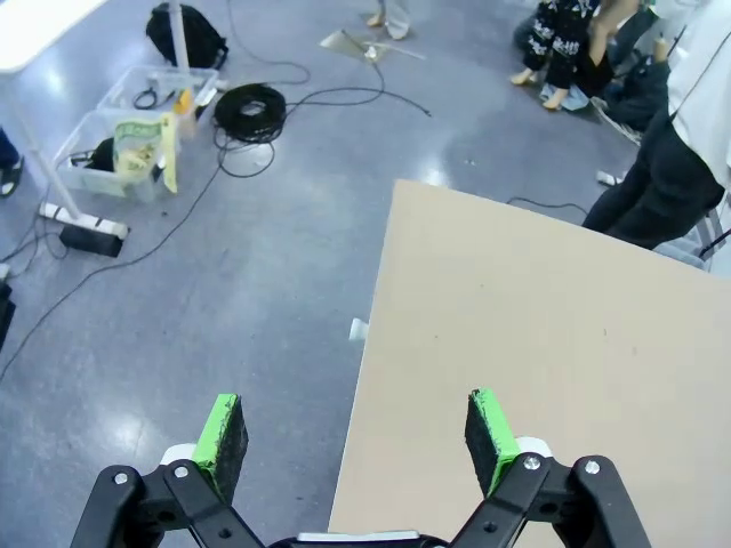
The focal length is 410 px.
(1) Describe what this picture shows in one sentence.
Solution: A two-fingered gripper with green-edged tips hovers near a plain tan board or tabletop, with a grey floor, coiled black cable, clear plastic bins and a few people in the background.
(2) What depth does the camera see the point at column 537, row 341 at? No need to be exact. Answer in a sentence.
Solution: Seen from the camera, the point at column 537, row 341 lies at a depth of 0.5 m.
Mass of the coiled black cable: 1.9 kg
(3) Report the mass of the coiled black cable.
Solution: 1.9 kg
(4) I need to know which is nearer the camera, point column 355, row 61 or point column 146, row 341. Answer in a sentence.
Solution: Looking at point column 355, row 61 and point column 146, row 341, what sits nearer the lens is point column 146, row 341.
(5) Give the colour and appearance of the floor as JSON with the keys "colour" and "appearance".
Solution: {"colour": "bluish grey", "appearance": "smooth and slightly shiny"}
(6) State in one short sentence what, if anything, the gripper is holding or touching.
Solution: The gripper is open and isn't holding anything.
(7) closer to camera: point column 455, row 66 or the grey floor at column 229, row 285? Answer in a sentence.
Solution: Weighing point column 455, row 66 against the grey floor at column 229, row 285 for camera distance, the nearer is the grey floor at column 229, row 285.
